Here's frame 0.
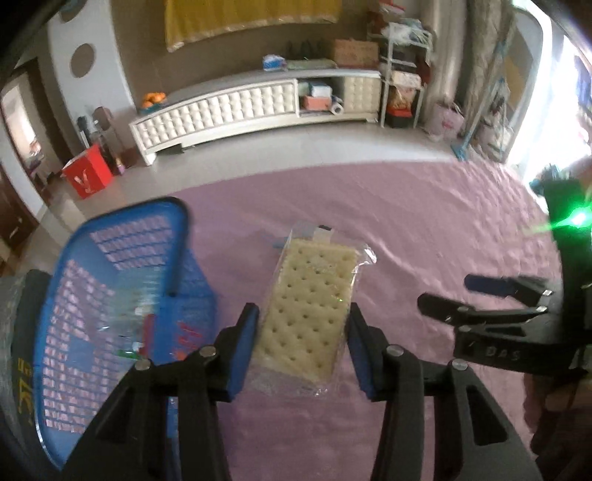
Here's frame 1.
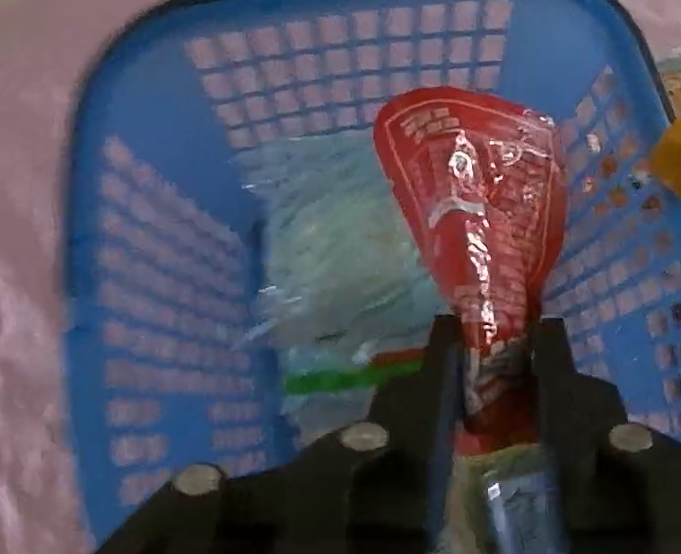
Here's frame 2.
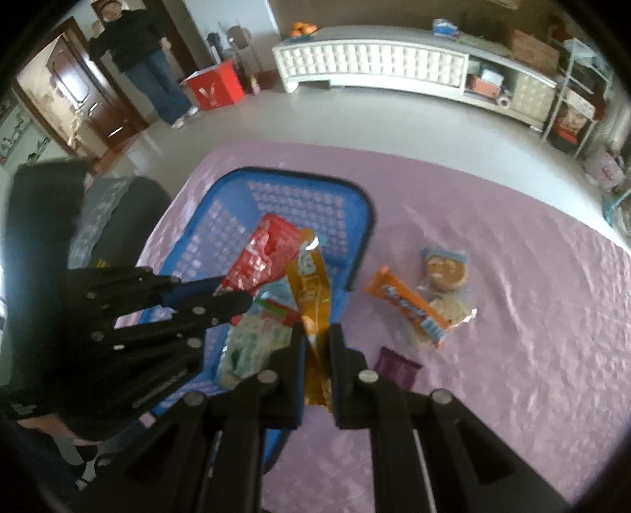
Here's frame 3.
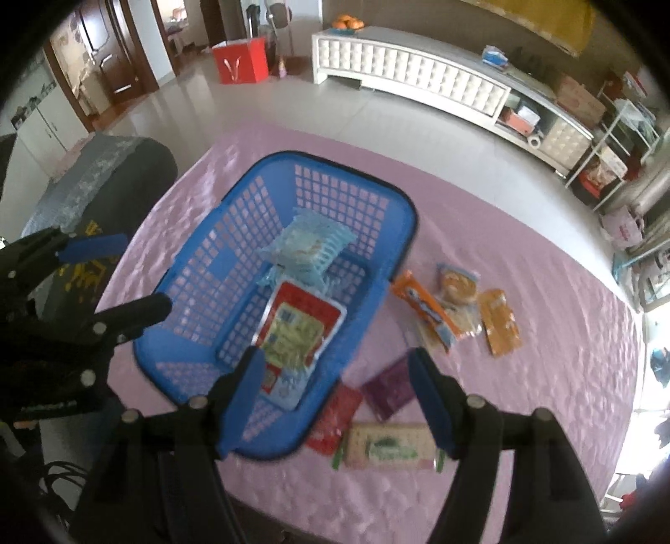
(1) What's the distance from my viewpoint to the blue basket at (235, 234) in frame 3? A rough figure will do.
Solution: 26 cm
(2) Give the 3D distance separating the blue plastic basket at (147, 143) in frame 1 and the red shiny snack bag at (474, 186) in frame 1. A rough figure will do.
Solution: 12 cm
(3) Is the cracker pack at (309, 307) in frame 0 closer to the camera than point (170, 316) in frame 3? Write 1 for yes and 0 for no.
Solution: 1
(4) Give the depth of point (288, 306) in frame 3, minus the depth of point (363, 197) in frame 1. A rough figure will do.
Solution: 9 cm
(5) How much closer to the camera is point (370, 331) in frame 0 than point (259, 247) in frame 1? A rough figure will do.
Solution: 18 cm
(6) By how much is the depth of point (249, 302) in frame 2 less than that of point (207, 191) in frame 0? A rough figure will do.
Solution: 20 cm
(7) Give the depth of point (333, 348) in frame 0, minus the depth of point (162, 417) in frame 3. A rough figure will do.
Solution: 3 cm
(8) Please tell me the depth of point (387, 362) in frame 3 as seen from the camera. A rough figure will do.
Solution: 29 cm
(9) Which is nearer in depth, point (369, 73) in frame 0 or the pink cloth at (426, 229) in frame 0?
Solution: the pink cloth at (426, 229) in frame 0
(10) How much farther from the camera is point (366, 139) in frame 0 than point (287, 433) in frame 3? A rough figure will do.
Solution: 113 cm
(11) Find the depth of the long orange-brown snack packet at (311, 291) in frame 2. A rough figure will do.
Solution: 12 cm
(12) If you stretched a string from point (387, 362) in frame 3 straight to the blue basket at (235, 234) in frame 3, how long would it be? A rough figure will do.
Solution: 23 cm
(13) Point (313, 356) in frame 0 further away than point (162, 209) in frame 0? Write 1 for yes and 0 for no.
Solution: 0
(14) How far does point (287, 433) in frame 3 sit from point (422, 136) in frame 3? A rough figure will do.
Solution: 134 cm
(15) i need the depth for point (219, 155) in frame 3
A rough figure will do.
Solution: 42 cm
